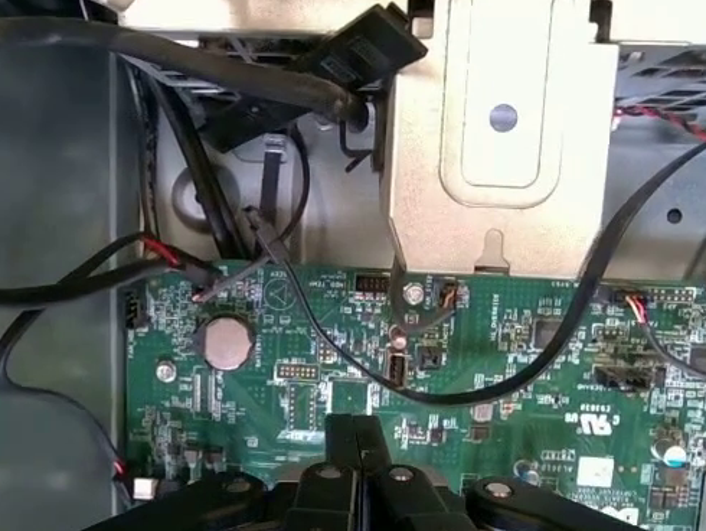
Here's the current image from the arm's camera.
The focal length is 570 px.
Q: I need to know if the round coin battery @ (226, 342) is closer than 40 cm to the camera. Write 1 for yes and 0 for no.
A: 1
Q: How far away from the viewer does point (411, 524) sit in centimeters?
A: ~9.0 cm
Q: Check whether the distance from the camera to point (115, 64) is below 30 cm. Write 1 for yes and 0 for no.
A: 1
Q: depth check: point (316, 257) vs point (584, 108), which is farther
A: Point (316, 257)
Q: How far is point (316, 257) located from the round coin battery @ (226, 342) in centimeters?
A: ~4.9 cm
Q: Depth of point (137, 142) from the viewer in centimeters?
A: ~22.1 cm
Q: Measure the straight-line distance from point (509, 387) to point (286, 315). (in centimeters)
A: ~8.7 cm
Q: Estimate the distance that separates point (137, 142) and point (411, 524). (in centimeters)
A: ~18.5 cm
